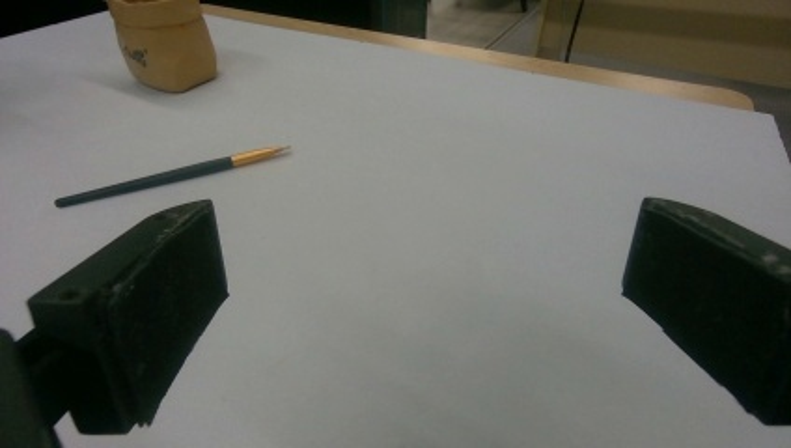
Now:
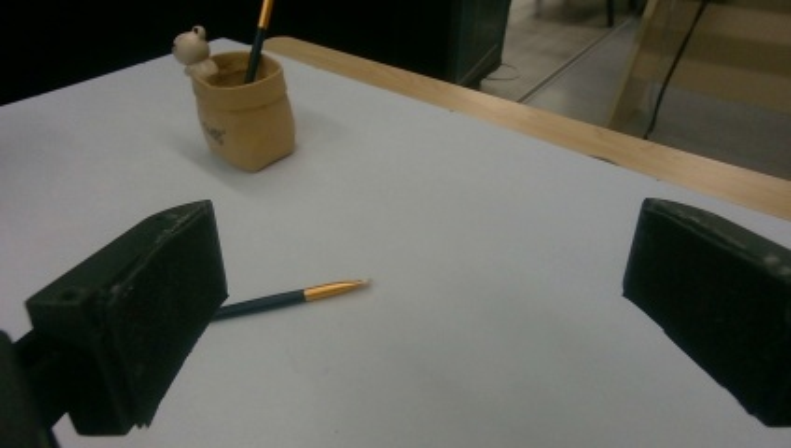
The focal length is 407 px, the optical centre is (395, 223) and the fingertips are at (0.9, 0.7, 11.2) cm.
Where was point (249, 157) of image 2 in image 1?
[172, 76]
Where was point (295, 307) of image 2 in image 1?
[224, 172]
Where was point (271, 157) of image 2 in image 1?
[194, 80]
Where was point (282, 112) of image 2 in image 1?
[201, 34]
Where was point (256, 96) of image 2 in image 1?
[173, 12]
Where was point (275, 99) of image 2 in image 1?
[192, 19]
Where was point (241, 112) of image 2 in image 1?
[160, 29]
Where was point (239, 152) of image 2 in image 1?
[162, 70]
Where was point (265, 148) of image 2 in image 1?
[187, 67]
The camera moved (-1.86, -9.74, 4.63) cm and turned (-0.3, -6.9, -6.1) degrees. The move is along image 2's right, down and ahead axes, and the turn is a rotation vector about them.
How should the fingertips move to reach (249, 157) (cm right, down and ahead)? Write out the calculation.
Match in image 1: (172, 76)
Lens distortion: small
Without the rotation = (172, 76) rotated by (0.3, 6.9, 6.1) degrees = (247, 62)
Parallax in y = 62 - 157 = -95 px
Pixels from centre = 62 - 223 = -161 px
Depth = (focal length * move down - pixels from centre * move ahead) / parallax = (407 * (-9.74) - (-161) * 4.63) / (-95) = (-3964.18 - (-745.43)) / (-95) = -3218.75 / (-95) = 33.9 cm
Right of the camera = (x - centre x) * depth / focal length = (249 - 395) * 33.9 / 407 = -12.2 cm
Down from the camera = (y - centre y) * depth / focal length = (157 - 223) * 33.9 / 407 = -5.5 cm
From the fingertips = (right, down, depth) - fingertips = (-12.2, -5.5, 33.9) - (0.9, 0.7, 11.2) = (-13.1, -6.2, 22.7) cm
Between the fingers? no
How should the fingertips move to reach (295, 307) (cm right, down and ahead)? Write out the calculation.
Match in image 1: (224, 172)
Lens distortion: small
Without the rotation = (224, 172) rotated by (0.3, 6.9, 6.1) degrees = (285, 157)
Parallax in y = 157 - 307 = -150 px
Pixels from centre = 157 - 223 = -66 px
Depth = (focal length * move down - pixels from centre * move ahead) / parallax = (407 * (-9.74) - (-66) * 4.63) / (-150) = (-3964.18 - (-305.58)) / (-150) = -3658.6 / (-150) = 24.4 cm
Right of the camera = (x - centre x) * depth / focal length = (295 - 395) * 24.4 / 407 = -6.0 cm
Down from the camera = (y - centre y) * depth / focal length = (307 - 223) * 24.4 / 407 = 5.0 cm
From the fingertips = (right, down, depth) - fingertips = (-6.0, 5.0, 24.4) - (0.9, 0.7, 11.2) = (-6.9, 4.3, 13.2) cm
Between the fingers? no
